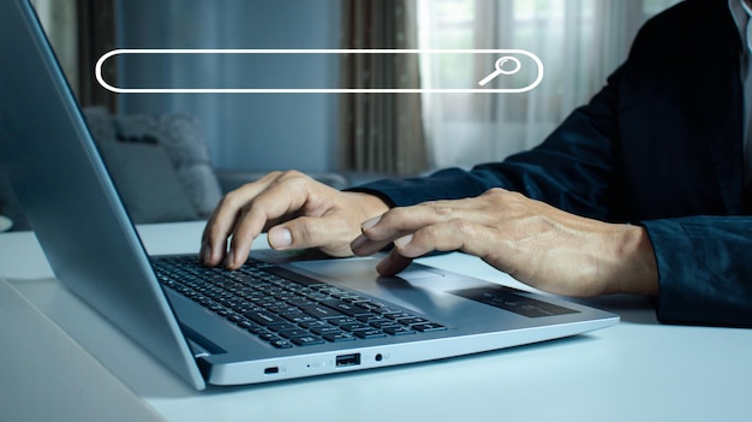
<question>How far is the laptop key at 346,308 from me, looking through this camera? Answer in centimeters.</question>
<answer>About 85.3 centimetres</answer>
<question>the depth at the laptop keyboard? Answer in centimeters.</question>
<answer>About 86.4 centimetres</answer>
